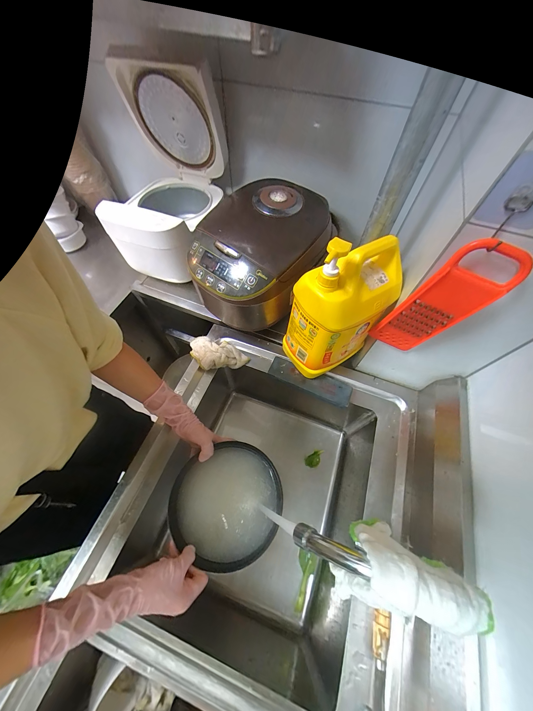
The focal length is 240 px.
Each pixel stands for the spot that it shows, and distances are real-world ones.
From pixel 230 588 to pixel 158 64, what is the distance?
1.201 m

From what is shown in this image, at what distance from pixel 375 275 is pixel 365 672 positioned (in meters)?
0.637

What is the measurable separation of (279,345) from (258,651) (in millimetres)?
648

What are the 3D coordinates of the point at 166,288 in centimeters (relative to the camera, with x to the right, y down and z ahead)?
(-30.8, -20.5, 73.0)

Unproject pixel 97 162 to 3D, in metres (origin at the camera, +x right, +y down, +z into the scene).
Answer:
(-0.593, -0.678, 0.836)

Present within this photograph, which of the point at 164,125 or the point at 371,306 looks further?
the point at 164,125

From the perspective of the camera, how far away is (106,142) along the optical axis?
2.768 feet

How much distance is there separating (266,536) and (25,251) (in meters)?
0.502

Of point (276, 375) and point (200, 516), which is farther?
point (276, 375)

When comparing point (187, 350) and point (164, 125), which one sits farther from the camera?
point (187, 350)

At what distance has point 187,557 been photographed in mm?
368

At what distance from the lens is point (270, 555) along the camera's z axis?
0.627 meters

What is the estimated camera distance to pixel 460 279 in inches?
13.00

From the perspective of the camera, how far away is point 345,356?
1.759 feet

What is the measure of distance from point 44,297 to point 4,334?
0.147 feet

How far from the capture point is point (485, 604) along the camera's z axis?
7.64 inches

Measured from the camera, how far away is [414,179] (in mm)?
390

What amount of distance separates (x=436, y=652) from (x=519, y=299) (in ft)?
1.685

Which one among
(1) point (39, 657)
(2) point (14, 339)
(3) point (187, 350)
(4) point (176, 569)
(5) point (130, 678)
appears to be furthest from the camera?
(3) point (187, 350)

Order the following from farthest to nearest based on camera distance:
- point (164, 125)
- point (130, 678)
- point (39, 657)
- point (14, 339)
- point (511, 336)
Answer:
point (164, 125)
point (130, 678)
point (511, 336)
point (39, 657)
point (14, 339)

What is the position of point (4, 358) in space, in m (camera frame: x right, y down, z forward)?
(-0.230, 0.003, 0.208)

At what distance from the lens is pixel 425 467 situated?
602 mm

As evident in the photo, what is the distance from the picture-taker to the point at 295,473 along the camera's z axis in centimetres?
74.0
